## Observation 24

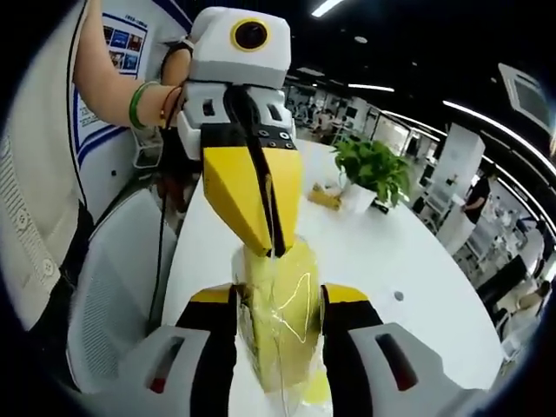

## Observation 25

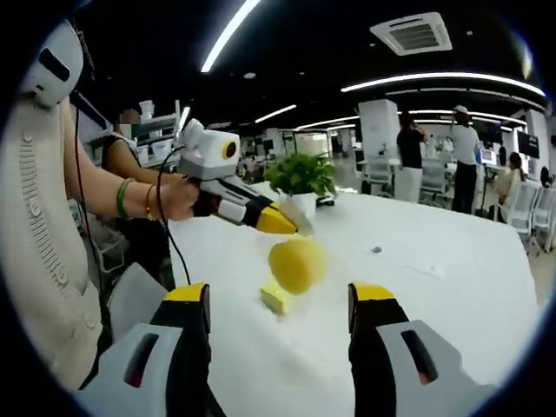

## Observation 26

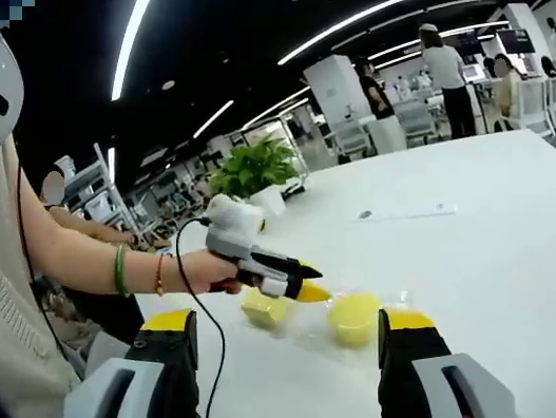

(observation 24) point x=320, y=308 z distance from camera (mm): 83
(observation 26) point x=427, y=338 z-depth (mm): 59
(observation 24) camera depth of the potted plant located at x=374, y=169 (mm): 618
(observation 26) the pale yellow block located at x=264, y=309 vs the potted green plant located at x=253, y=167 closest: pale yellow block
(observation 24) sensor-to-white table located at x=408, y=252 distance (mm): 594
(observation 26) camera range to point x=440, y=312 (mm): 219
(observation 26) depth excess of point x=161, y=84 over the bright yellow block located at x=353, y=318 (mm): 2625
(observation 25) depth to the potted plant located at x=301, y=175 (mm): 825
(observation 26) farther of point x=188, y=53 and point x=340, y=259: point x=188, y=53
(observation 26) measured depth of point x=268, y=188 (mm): 881
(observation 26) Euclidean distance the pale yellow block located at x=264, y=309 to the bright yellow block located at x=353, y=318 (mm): 165
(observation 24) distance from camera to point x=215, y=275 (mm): 378
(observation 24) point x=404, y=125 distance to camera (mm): 4444
